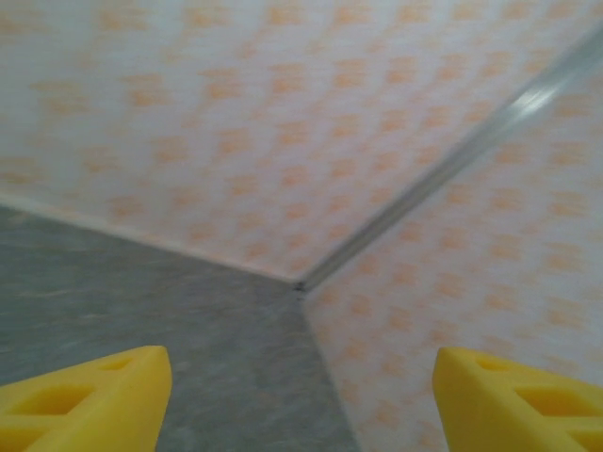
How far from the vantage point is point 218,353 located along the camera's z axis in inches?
22.40

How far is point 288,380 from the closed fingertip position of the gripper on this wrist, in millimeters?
597

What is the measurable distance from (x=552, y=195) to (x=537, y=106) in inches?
6.99

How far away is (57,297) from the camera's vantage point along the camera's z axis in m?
0.45

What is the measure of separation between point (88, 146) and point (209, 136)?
161mm

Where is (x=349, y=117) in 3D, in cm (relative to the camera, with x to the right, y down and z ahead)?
(8.6, -18.1, 60.9)

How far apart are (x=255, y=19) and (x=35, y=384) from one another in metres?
0.47

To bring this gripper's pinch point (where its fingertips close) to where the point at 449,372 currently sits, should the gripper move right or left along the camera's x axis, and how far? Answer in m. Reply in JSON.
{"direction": "right", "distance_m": 0.034}

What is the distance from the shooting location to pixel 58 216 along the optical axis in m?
0.52

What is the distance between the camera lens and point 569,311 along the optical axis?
588mm

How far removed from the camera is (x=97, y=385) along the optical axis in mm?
70

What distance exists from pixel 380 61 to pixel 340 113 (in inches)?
3.76

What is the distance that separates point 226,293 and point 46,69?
42.9 centimetres

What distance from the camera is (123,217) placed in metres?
0.59

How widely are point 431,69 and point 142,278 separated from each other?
1.829ft

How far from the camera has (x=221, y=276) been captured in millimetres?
704

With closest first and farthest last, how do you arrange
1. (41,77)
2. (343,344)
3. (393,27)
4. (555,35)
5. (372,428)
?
(41,77), (393,27), (555,35), (372,428), (343,344)

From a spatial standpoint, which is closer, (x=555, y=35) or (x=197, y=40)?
(x=197, y=40)

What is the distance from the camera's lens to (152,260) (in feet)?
1.96

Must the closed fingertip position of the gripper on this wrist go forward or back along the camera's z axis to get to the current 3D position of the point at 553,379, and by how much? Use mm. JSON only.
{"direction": "back", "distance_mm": 21}

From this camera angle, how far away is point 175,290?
592 mm

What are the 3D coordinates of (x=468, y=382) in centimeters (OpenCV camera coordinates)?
(3.6, 3.2, 7.6)

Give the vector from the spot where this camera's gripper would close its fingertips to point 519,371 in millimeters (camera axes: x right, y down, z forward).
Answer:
(45, -5, -18)

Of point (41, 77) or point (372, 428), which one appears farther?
point (372, 428)

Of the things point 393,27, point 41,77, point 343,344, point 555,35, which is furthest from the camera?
point 343,344

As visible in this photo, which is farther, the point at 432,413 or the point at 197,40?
the point at 432,413

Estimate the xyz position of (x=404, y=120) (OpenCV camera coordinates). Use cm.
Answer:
(19.1, -18.9, 65.5)
